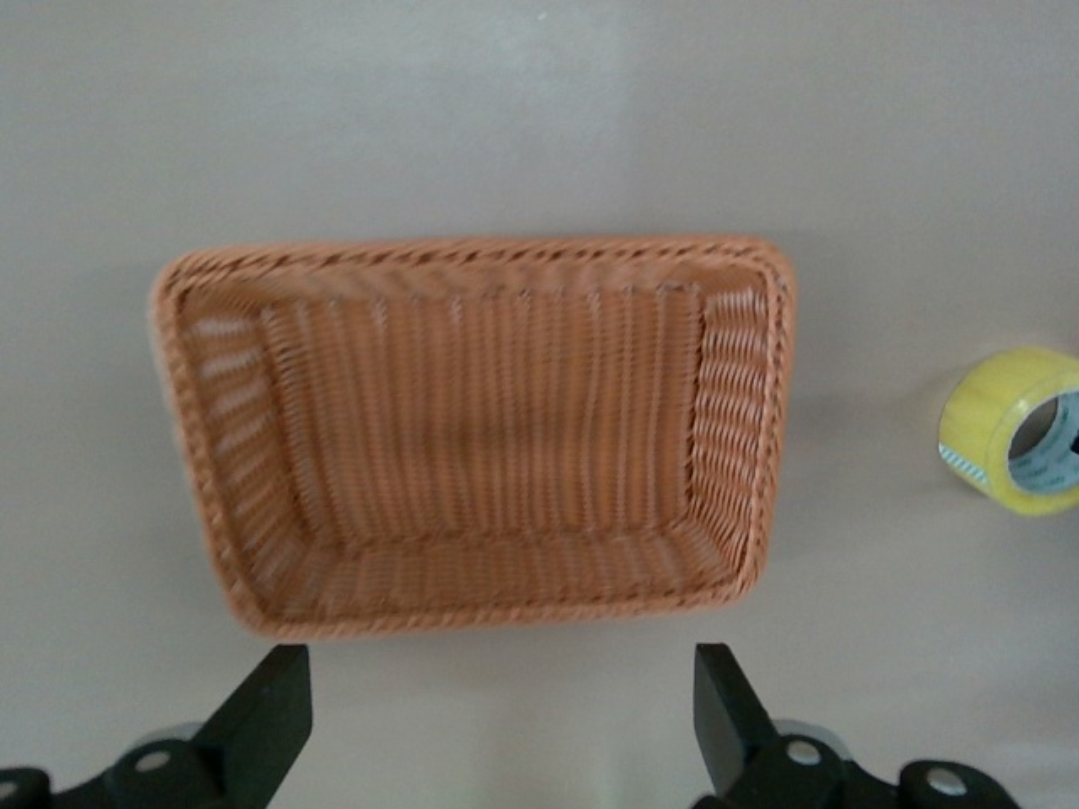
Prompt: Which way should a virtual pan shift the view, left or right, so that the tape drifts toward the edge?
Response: left

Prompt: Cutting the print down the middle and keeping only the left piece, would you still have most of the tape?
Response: no

